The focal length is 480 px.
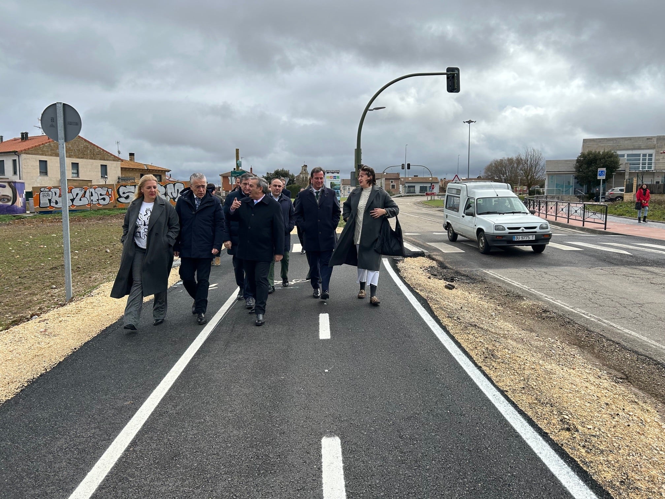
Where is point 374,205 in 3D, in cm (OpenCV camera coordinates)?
(61, -64, 698)

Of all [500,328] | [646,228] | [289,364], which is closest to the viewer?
[289,364]

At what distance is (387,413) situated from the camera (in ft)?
11.7

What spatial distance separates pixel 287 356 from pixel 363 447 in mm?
1890

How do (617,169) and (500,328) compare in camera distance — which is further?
(617,169)

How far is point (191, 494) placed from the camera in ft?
8.61

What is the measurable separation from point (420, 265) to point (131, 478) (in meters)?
8.92

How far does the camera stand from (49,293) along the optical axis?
8.48m

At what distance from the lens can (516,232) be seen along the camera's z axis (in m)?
12.3

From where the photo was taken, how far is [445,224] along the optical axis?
54.3 feet

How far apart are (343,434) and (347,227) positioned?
165 inches

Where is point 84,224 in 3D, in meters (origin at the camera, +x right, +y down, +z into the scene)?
(-12.85, -1.31, 24.95)

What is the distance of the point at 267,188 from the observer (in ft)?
21.0

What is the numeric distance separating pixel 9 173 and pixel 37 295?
49049mm

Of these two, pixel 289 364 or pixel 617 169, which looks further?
pixel 617 169

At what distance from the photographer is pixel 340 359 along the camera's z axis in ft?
15.5

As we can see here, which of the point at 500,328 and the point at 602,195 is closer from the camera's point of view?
the point at 500,328

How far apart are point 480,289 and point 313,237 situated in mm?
3207

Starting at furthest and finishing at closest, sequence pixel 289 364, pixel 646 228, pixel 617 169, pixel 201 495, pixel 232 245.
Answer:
pixel 617 169 → pixel 646 228 → pixel 232 245 → pixel 289 364 → pixel 201 495

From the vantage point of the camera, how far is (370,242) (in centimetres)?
692

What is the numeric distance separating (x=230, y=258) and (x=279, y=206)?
690 cm

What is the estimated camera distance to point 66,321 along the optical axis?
20.7 feet

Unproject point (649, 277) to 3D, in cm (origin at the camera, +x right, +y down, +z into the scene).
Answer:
(620, 54, 944)
